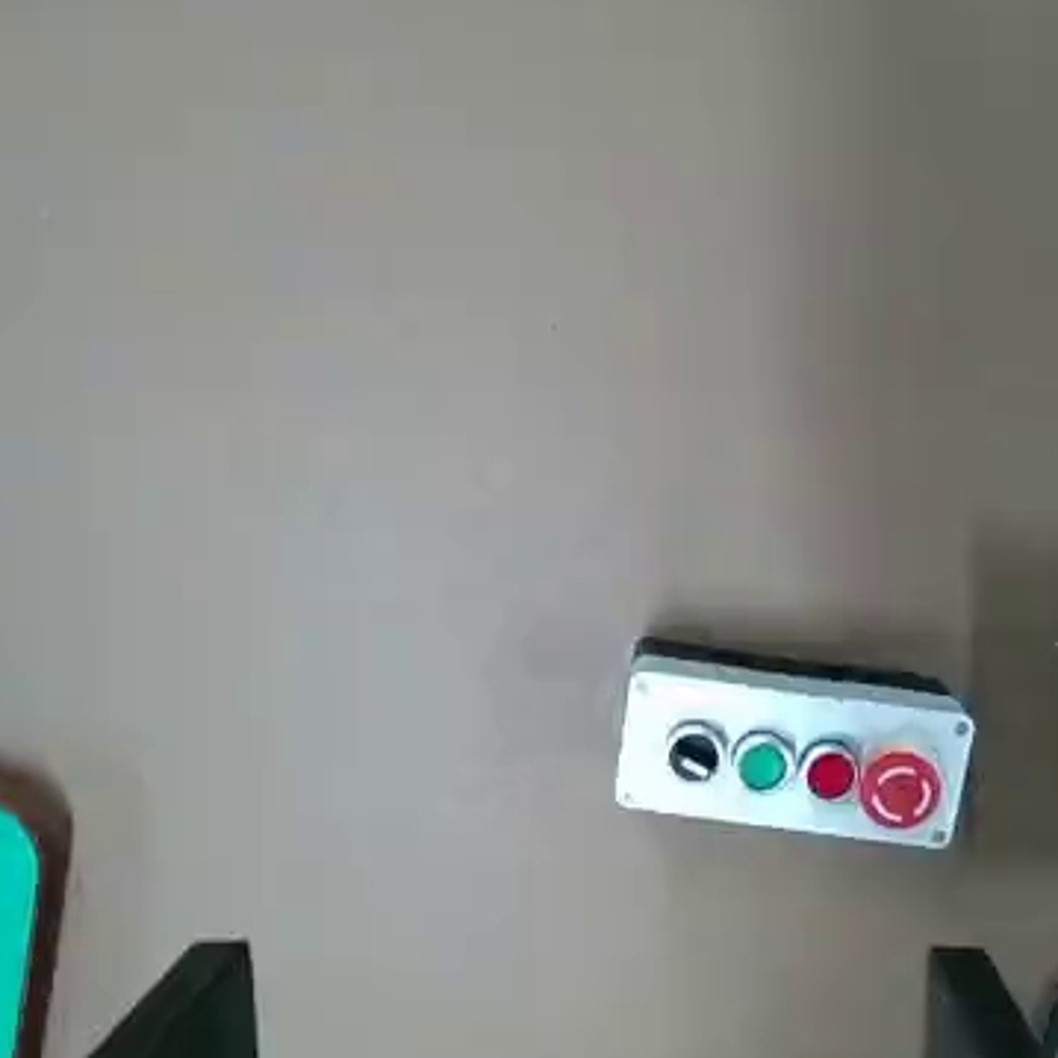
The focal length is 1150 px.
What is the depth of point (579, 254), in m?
0.579
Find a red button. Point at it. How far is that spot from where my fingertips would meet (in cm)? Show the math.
Where the fingertips would meet: pixel (598, 964), depth ≈ 15.6 cm
Red button: pixel (900, 782), depth ≈ 54.3 cm
Ahead = object depth − fingertip depth = 54.3 − 15.6 = 38.7 cm
Right of the fingertips ≈ 12.3 cm
Down from the fingertips ≈ 3.9 cm
Distance = √(ahead² + right² + down²) = √(38.7² + 12.3² + 3.9²) = 40.8 cm
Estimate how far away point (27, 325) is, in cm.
58.7
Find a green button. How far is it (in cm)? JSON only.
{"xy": [761, 761], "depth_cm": 55.3}
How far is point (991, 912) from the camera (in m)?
0.652
